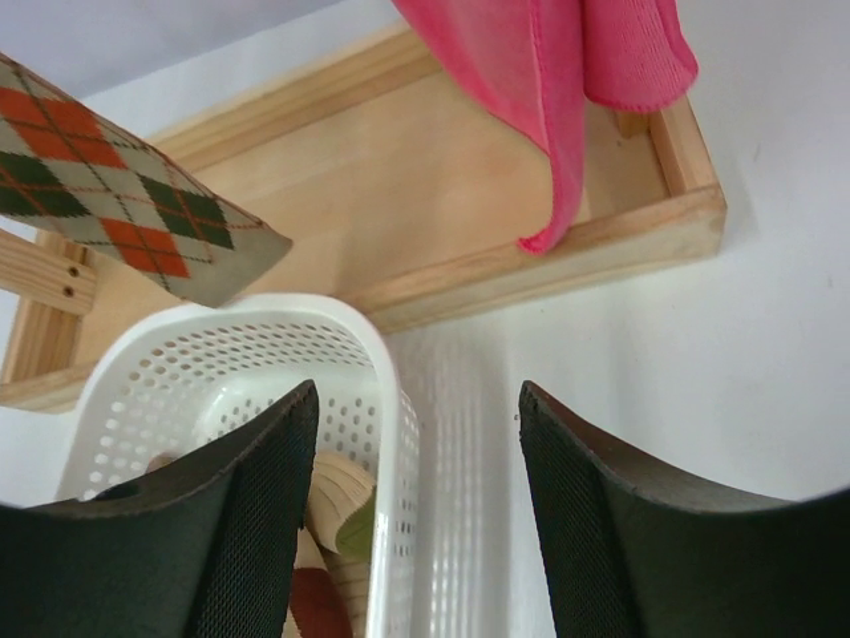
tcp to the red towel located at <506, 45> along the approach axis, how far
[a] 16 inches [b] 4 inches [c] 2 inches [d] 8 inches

[d]

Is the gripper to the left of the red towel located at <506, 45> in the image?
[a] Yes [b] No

[a]

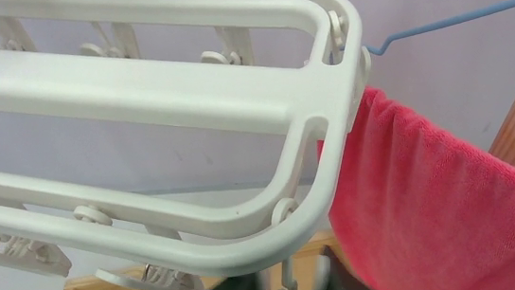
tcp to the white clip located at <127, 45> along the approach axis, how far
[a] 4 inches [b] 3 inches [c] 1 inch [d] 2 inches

[a]

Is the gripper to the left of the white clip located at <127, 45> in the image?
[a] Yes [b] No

[b]

